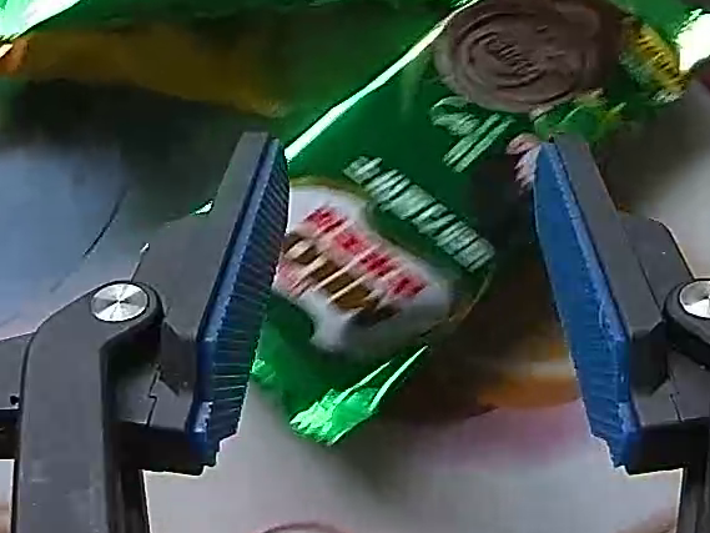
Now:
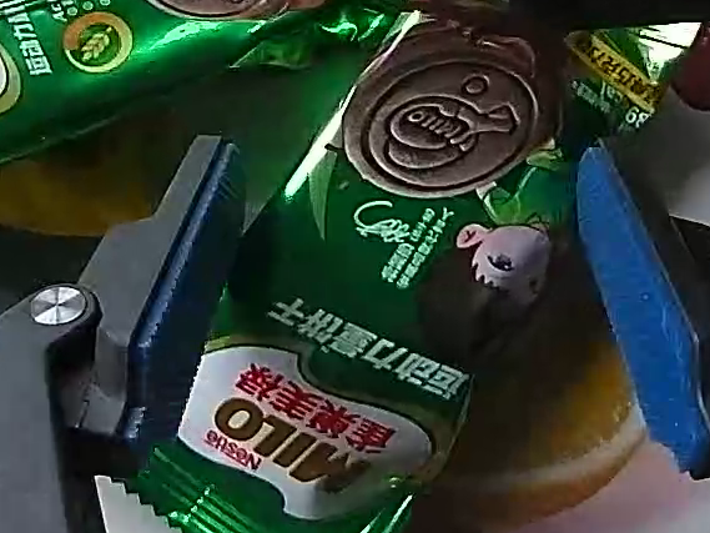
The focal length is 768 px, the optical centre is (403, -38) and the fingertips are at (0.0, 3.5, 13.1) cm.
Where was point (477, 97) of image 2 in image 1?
[545, 43]
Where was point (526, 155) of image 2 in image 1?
[575, 95]
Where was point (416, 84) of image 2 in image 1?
[501, 21]
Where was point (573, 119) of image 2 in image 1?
[617, 80]
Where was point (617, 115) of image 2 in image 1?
[650, 90]
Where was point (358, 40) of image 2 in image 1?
out of view
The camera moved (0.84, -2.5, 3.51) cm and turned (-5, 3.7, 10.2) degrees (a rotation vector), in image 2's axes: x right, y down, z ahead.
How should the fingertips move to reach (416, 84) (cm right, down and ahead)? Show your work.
Same point in image 1: (501, 21)
Lens distortion: small
With the camera's turn undone = (501, 21) rotated by (5, -3.7, -10.2) degrees = (454, -60)
Shift in y = -60 - 84 = -144 px
Pixels from centre = -60 - (-38) = -22 px
Depth = (focal length × move down - pixels from centre × move ahead) / shift = (768 × (-2.5) - (-22) × 3.51) / (-144) = (-1920 - (-77.22)) / (-144) = -1842.78 / (-144) = 12.8 cm
Right of the camera = (x - centre x) × depth / focal length = (416 - 403) × 12.8 / 768 = 0.2 cm
Down from the camera = (y - centre y) × depth / focal length = (84 - (-38)) × 12.8 / 768 = 2.0 cm
Offset = (right, down, depth) - fingertips = (0.2, 2.0, 12.8) - (0.0, 3.5, 13.1) = (0.2, -1.5, -0.3) cm
Is that point where the fingertips would close? maybe
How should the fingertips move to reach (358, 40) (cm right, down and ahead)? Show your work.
Same point in image 1: out of view, so can't triangulate
Estimated depth ≈ 14.5 cm
Right of the camera = (x - centre x) × depth / focal length = (358 - 403) × 14.5 / 768 = -0.8 cm
Down from the camera = (y - centre y) × depth / focal length = (40 - (-38)) × 14.5 / 768 = 1.5 cm
Offset = (right, down, depth) - fingertips = (-0.8, 1.5, 14.5) - (0.0, 3.5, 13.1) = (-0.8, -2.0, 1.4) cm
Is that point where the fingertips would close? no
